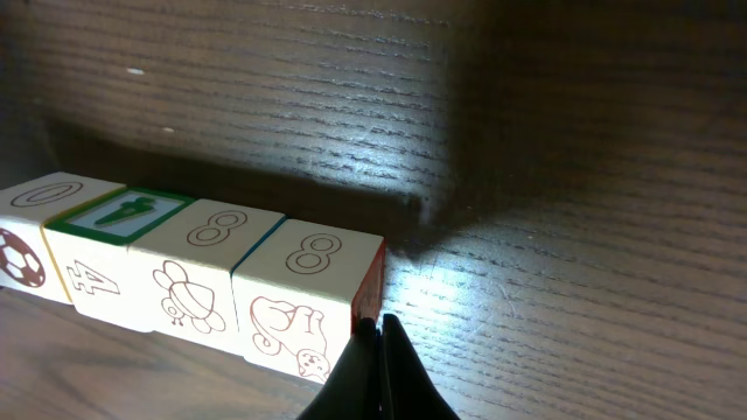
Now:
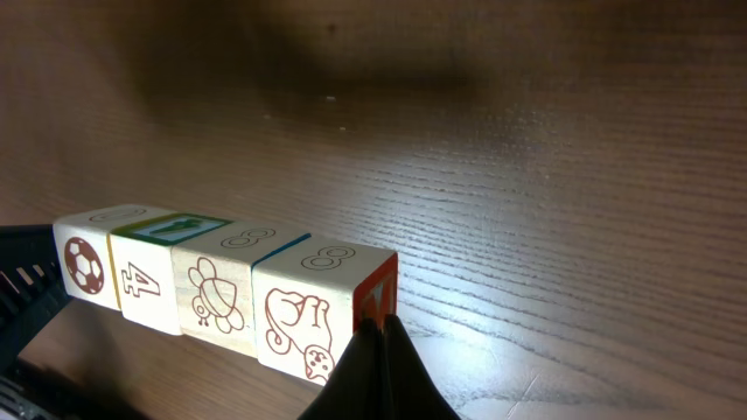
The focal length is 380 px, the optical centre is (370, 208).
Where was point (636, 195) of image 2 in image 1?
[689, 280]
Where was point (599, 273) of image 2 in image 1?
[601, 383]
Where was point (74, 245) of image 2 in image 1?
moved
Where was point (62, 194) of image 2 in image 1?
out of view
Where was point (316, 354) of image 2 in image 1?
moved
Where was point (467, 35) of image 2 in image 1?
out of view
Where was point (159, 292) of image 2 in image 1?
moved
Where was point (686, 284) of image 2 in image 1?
out of view
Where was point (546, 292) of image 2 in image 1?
[515, 398]
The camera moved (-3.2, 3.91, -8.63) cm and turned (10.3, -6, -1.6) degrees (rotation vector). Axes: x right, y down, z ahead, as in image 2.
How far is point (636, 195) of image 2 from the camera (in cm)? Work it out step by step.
In image 1: (689, 280)
Lens distortion: small
With the camera's turn undone = (689, 280) rotated by (-10.3, 6, 1.6) degrees = (783, 378)
Shift in y = 378 - 195 = 183 px
Pixels from centre = 378 - 208 = 170 px
Depth = (focal length × move down - pixels from centre × move ahead) / shift = (380 × 3.91 - 170 × (-8.63)) / 183 = (1485.8 - (-1467.1)) / 183 = 2952.9 / 183 = 16.1 cm
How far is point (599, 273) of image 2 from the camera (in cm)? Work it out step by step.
In image 1: (601, 383)
Lens distortion: small
With the camera's turn undone = (601, 383) rotated by (-10.3, 6, 1.6) degrees = (684, 502)
Shift in y = 502 - 273 = 229 px
Pixels from centre = 502 - 208 = 294 px
Depth = (focal length × move down - pixels from centre × move ahead) / shift = (380 × 3.91 - 294 × (-8.63)) / 229 = (1485.8 - (-2537.22)) / 229 = 4023.02 / 229 = 17.6 cm
